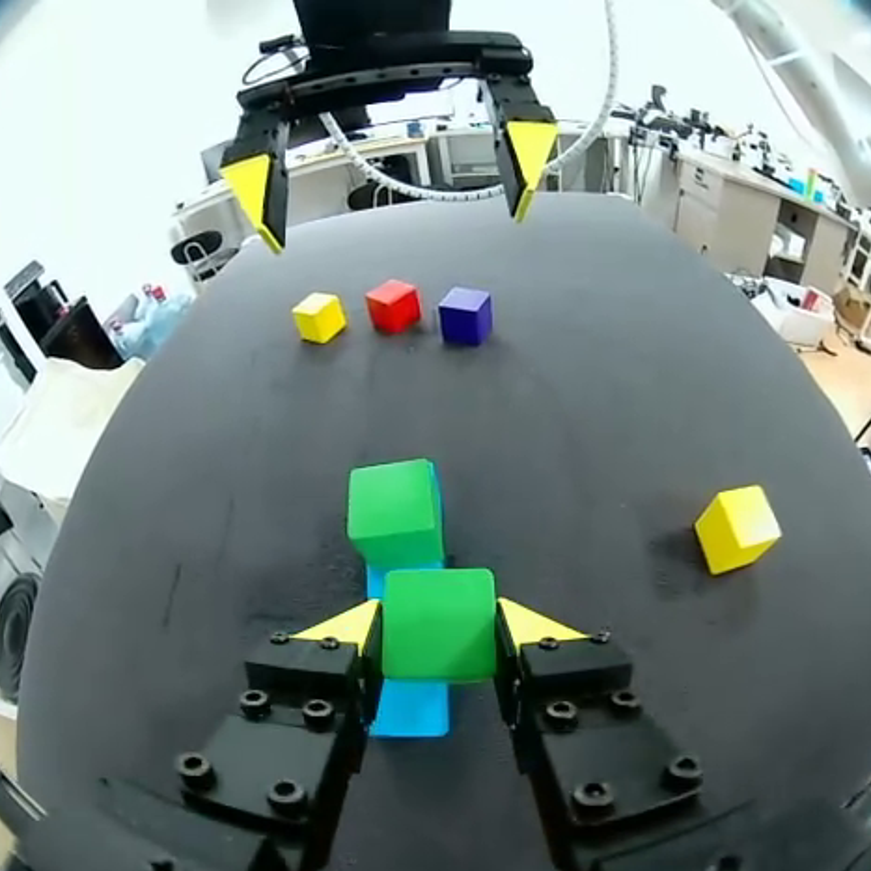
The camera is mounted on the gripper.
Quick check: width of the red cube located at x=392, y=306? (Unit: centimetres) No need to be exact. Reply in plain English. That'd be about 4 centimeters.
